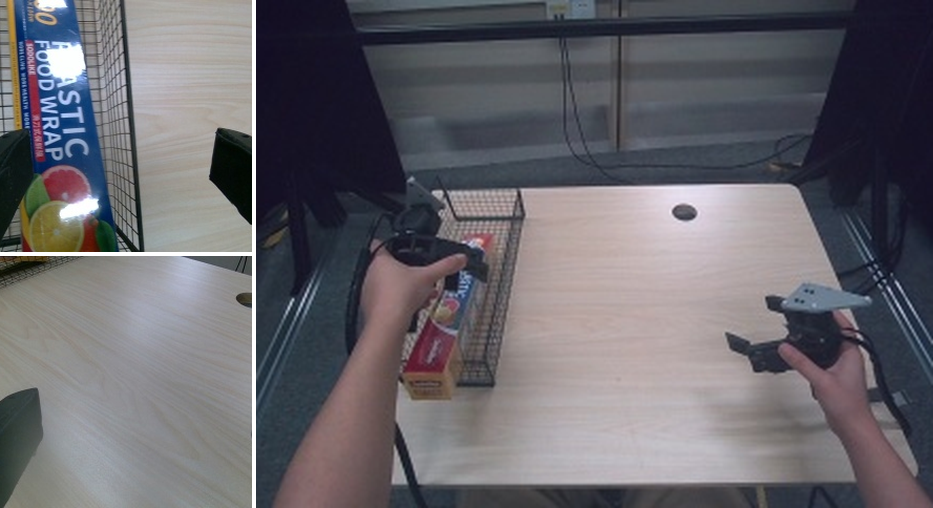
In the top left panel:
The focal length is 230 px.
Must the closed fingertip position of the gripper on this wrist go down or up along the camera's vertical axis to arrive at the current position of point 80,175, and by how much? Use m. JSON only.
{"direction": "down", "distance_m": 0.022}

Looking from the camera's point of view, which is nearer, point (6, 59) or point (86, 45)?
point (6, 59)

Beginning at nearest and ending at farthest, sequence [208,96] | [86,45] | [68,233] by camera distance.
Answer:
[68,233] < [86,45] < [208,96]

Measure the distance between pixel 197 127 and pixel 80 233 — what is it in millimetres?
212

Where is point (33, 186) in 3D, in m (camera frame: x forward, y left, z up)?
(0.117, 0.050, -0.032)

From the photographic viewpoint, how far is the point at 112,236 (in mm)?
123

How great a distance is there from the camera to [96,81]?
0.814 ft

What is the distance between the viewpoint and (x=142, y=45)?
0.886 feet

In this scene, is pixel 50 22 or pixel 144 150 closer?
pixel 50 22

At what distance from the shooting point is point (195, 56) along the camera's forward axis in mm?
295

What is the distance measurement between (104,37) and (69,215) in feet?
0.659

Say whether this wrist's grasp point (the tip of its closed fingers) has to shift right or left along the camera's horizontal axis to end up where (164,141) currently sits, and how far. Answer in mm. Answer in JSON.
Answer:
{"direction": "right", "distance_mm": 47}

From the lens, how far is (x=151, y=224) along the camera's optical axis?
0.262 meters

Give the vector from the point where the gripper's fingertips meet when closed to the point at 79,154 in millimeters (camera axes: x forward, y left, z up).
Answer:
(18, 25, -10)

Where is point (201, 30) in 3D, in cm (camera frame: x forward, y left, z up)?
(30.0, -9.5, 12.1)

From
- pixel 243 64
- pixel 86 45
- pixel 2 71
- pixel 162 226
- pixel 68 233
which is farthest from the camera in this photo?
pixel 243 64

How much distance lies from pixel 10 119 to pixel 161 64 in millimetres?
181

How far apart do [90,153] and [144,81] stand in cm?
15.7

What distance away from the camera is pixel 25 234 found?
0.111m

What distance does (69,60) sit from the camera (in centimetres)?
15.2

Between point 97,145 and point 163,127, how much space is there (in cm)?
14.9

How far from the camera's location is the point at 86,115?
14.2cm

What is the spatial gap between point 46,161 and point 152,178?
0.165m

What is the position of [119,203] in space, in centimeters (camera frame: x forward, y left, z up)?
(25.0, 0.8, -8.5)

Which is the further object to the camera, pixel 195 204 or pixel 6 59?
pixel 195 204

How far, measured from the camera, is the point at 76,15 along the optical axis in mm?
168

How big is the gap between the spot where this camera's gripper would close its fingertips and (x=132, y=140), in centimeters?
6.3
